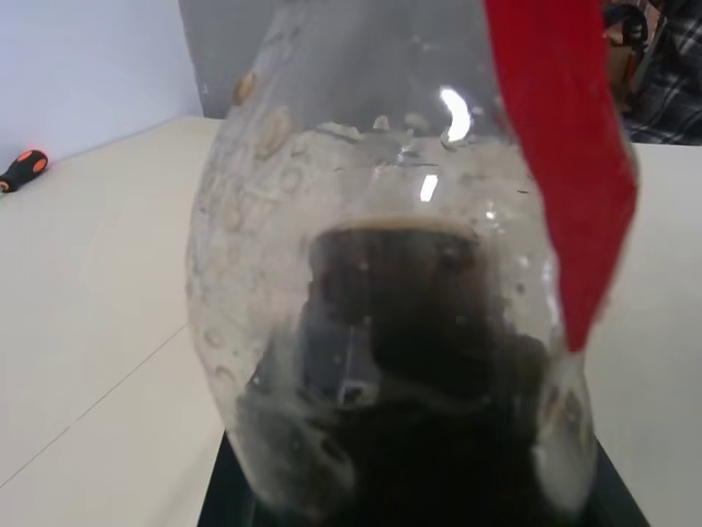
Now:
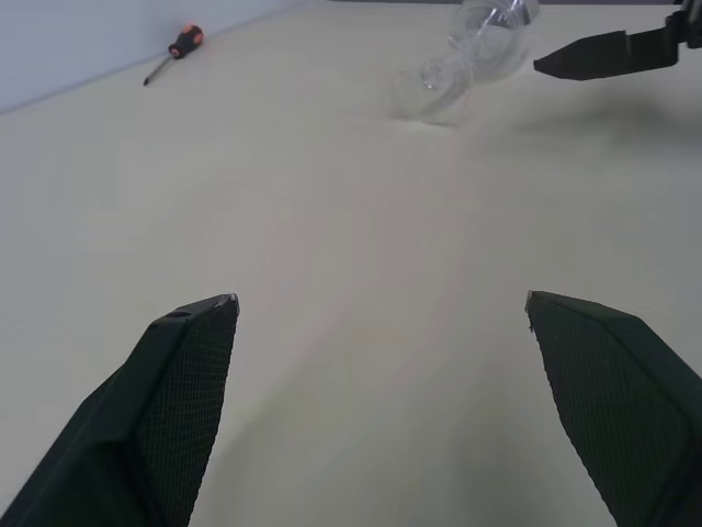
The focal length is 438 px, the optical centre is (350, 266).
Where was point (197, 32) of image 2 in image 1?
[40, 158]
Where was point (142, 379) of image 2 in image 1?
on the gripper
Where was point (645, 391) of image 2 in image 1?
on the gripper
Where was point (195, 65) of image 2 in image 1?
[31, 203]
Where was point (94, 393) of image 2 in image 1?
on the gripper
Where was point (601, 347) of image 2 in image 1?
on the gripper
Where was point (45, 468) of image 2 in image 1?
on the gripper
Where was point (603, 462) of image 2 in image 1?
on the gripper
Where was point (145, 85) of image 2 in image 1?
out of view
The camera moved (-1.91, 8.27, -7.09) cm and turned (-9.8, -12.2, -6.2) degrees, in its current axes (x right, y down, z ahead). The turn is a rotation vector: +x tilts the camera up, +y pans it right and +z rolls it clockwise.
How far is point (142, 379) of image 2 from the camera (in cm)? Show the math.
Match in image 1: it moves with the camera, so can't triangulate
Estimated depth ≈ 6.4 cm
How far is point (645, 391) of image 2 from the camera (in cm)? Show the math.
Match in image 1: it moves with the camera, so can't triangulate
Estimated depth ≈ 6.3 cm
